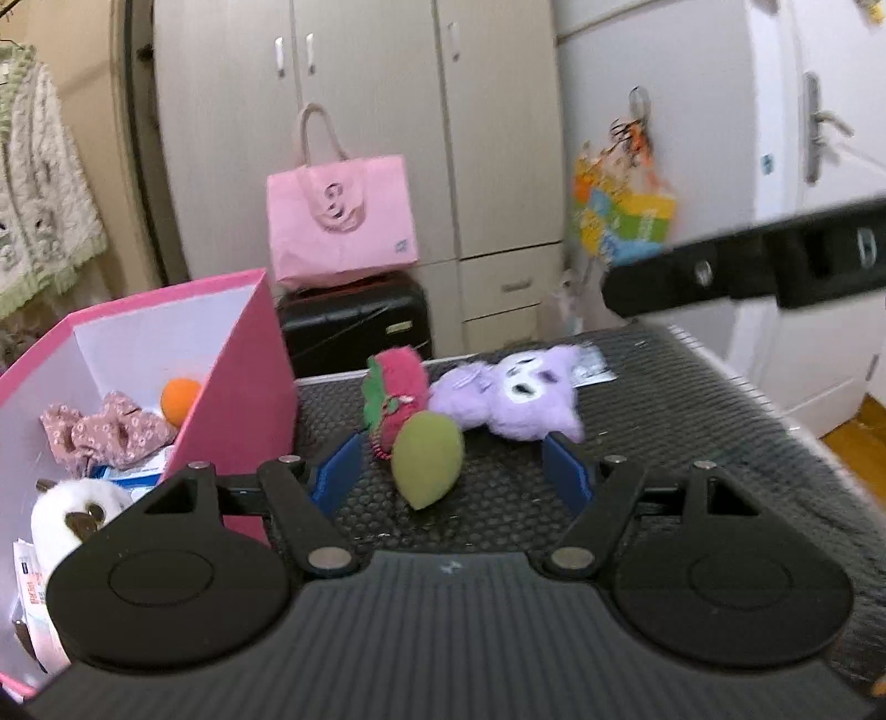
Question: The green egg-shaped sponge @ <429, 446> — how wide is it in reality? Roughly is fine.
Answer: 4 centimetres

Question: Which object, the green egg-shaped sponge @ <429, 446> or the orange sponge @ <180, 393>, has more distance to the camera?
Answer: the orange sponge

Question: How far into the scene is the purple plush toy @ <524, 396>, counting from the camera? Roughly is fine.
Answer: 25 centimetres

